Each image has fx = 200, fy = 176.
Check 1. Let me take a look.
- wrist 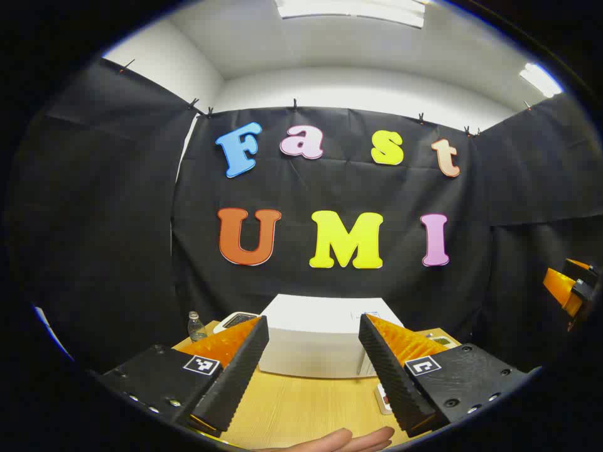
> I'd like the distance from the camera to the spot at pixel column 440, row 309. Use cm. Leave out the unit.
74.3
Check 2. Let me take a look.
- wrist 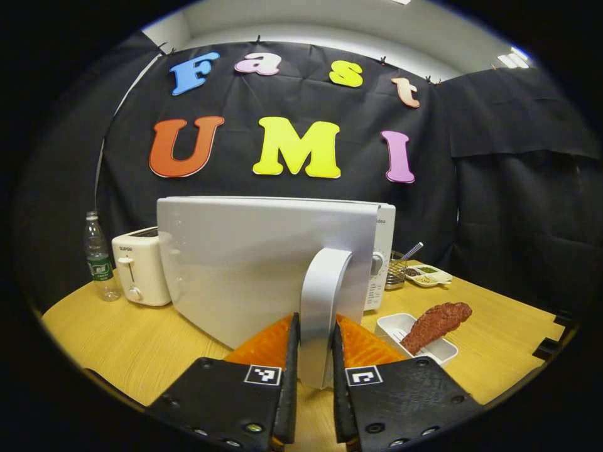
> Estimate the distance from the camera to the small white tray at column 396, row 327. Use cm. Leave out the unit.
26.6
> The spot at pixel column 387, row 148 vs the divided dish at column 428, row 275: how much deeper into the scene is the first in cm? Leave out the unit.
26.4
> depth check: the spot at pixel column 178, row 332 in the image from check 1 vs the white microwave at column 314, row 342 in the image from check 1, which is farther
spot at pixel column 178, row 332 in the image from check 1
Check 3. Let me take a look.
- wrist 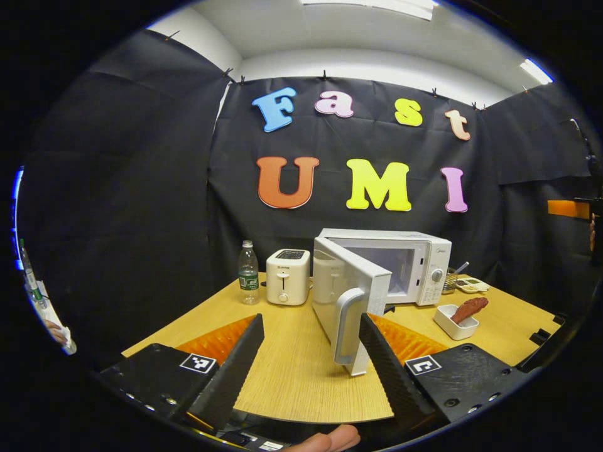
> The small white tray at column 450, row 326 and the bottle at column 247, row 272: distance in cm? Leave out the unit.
56.5
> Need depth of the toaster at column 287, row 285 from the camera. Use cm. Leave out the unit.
54.2
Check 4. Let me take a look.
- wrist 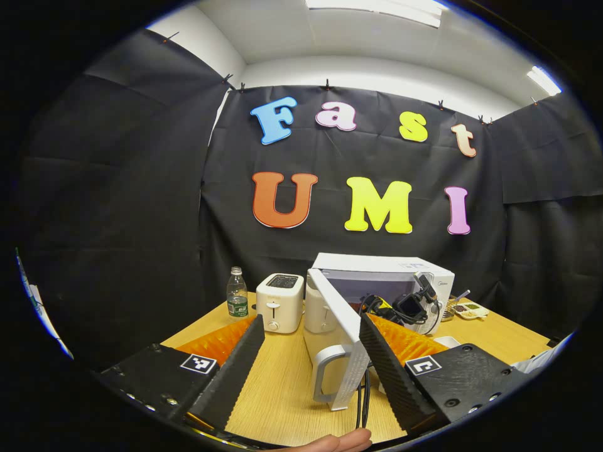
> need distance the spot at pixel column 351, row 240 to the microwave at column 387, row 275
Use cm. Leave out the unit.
42.5
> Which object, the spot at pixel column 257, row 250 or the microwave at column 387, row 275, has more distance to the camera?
spot at pixel column 257, row 250
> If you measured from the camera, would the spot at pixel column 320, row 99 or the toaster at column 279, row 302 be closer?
toaster at column 279, row 302
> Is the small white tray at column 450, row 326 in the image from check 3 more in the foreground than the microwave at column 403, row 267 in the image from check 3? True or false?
True
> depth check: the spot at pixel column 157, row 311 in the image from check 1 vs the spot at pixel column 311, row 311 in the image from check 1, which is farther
spot at pixel column 157, row 311 in the image from check 1
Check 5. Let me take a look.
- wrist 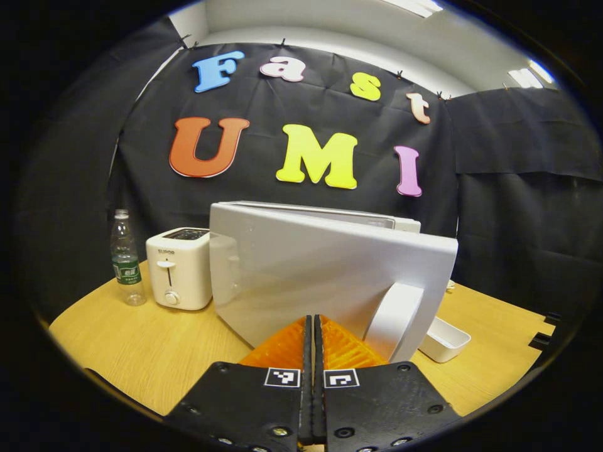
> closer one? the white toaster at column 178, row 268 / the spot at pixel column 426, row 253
spot at pixel column 426, row 253
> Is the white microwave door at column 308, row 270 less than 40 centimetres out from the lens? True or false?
True
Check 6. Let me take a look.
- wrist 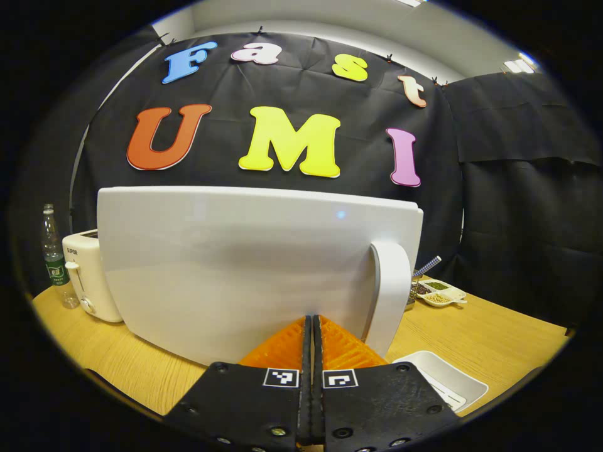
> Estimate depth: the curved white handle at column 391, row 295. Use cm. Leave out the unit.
11.7
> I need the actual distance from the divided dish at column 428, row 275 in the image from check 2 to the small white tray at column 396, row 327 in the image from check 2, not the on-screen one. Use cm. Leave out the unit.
33.8
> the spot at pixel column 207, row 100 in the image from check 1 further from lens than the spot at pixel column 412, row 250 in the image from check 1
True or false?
True
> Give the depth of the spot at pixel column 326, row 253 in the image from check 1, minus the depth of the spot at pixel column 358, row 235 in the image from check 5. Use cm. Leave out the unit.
72.8
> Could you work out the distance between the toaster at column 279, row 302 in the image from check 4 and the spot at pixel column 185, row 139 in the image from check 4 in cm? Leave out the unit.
86.0
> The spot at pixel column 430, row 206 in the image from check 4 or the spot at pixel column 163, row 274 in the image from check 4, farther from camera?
spot at pixel column 430, row 206 in the image from check 4
